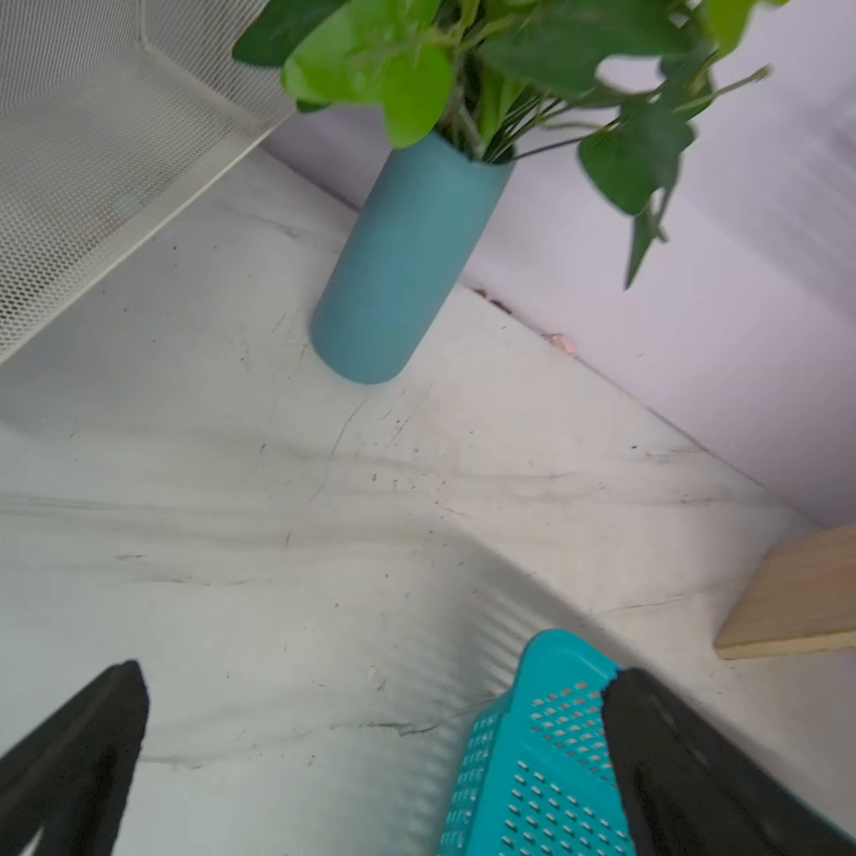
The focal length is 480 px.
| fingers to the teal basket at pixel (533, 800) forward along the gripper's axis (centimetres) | 13 |
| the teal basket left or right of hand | right |
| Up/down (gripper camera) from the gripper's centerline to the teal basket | down |
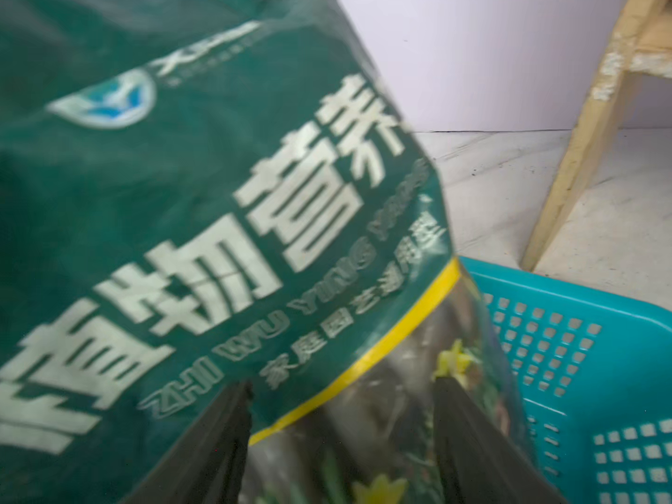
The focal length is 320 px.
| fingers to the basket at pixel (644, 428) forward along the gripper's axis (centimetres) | 6 |
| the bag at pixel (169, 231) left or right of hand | left |
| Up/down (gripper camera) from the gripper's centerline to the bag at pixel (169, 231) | up |
